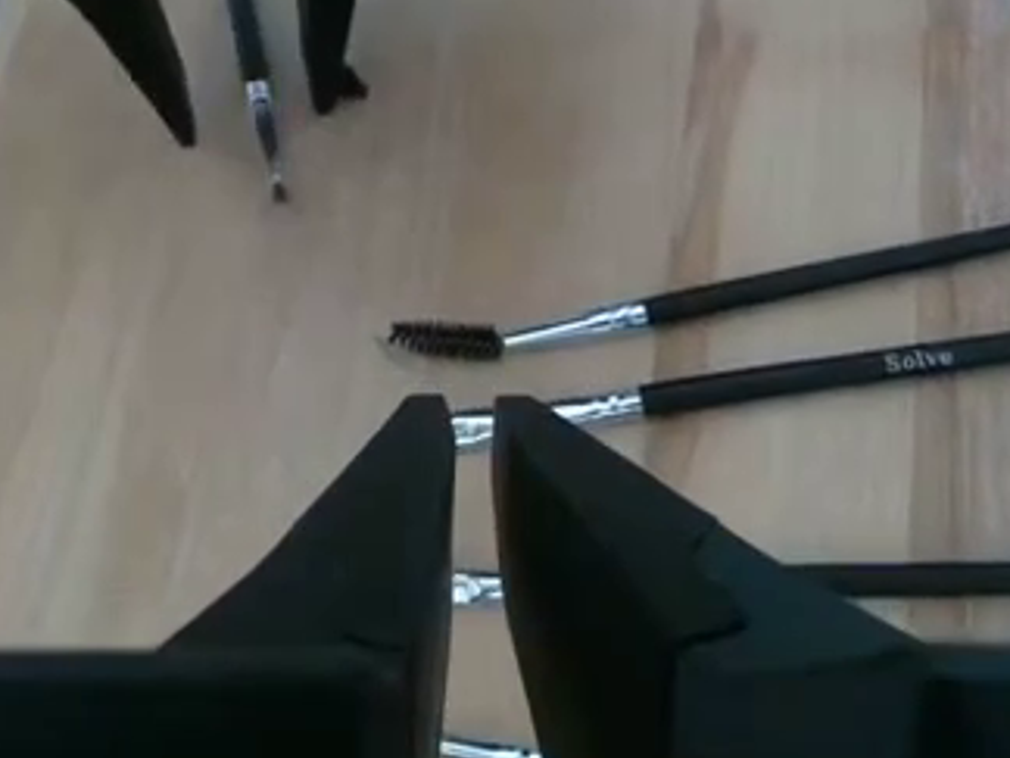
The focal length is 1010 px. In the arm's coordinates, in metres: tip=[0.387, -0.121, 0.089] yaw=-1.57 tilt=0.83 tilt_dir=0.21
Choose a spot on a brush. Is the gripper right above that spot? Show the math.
Brush: pixel (434, 338)
Going straight down, the gripper lands at: (530, 570)
Gap right in the picture ~ -0.017 m
Gap up in the picture ~ 0.049 m
Picture right, in the arm's axes = (cos(yaw), sin(yaw)) = (cos(-1.57), sin(-1.57)) = (0.001, -1.000)
Picture up, in the arm's axes = (-sin(yaw), cos(yaw)) = (1.000, 0.001)
Move = gap right * picture right + gap up * picture up = -0.017 * (0.001, -1.000) + 0.049 * (1.000, 0.001) = (0.049, 0.017) m
New position = tip + move = (0.387, -0.121) + (0.049, 0.017) = (0.436, -0.104) m
Distance to move = sqrt(0.049**2 + 0.017**2) = 0.052 m
Lined up (within 0.02 m)? 0.052 >= 0.02, so no
